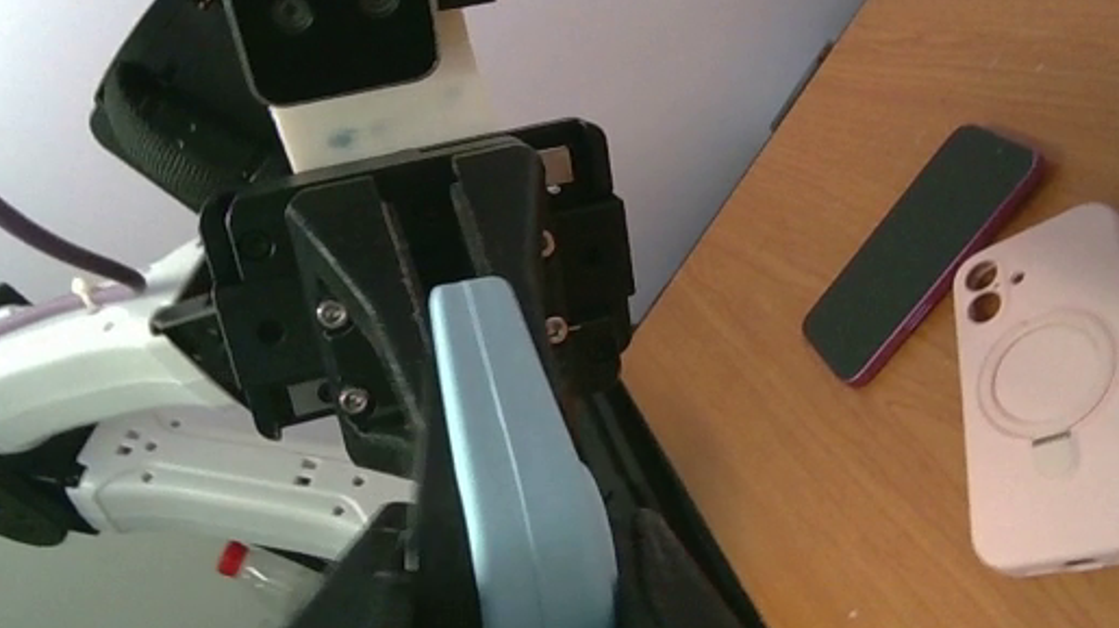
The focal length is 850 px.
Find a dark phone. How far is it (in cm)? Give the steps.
Position in the image: (922, 255)
Edges: (826, 360), (1010, 140)
Size in pixels = sqrt((1010 - 826)^2 + (360 - 140)^2) = 287 px
Real size: about 14.3 cm
Depth = focal length * real size / size in pixels = 850 * 14.3 / 287 = 42.4 cm
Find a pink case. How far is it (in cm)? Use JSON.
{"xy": [1076, 394], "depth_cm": 31.8}
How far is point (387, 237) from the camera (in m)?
0.166
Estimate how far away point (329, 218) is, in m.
0.173
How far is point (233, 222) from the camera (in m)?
0.188
